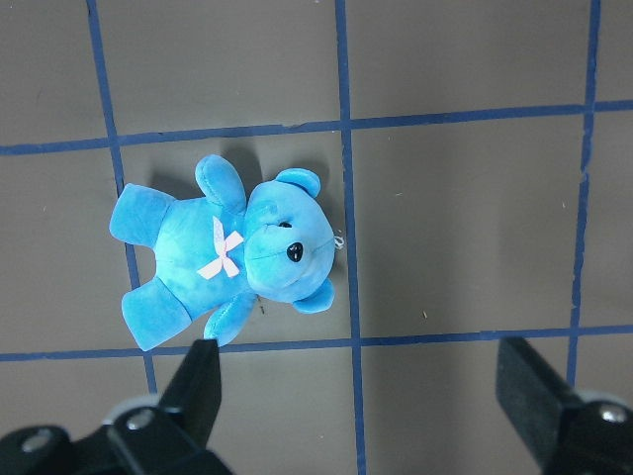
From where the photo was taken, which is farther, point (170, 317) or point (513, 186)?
point (513, 186)

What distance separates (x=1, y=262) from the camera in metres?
0.49

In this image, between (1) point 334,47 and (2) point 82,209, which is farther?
(2) point 82,209

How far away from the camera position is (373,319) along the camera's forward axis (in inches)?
19.26

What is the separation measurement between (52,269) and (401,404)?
404 mm

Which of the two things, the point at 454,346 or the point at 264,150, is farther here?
the point at 454,346

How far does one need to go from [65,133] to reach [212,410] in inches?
16.98

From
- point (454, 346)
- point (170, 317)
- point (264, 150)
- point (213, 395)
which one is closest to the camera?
point (213, 395)

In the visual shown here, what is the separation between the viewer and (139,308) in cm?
41.6

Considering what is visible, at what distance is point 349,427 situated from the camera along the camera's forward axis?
20.05 inches

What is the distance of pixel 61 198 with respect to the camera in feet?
1.56

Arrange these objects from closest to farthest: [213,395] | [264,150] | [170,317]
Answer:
1. [213,395]
2. [170,317]
3. [264,150]

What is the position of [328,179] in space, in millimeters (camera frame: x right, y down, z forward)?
(8, -58, 464)

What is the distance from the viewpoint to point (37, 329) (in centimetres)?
50.1

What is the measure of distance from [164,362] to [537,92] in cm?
47.9

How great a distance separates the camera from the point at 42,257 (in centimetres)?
48.7

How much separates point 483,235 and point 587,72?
0.18 m

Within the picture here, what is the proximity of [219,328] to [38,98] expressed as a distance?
29.6cm

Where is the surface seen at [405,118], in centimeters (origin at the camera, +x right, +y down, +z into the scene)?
(8.3, -11.7, 45.3)

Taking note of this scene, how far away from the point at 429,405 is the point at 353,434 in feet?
0.30

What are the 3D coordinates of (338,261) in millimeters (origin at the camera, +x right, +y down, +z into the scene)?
(19, 26, 479)

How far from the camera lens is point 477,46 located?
0.44 metres

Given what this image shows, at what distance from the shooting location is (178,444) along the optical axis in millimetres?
93
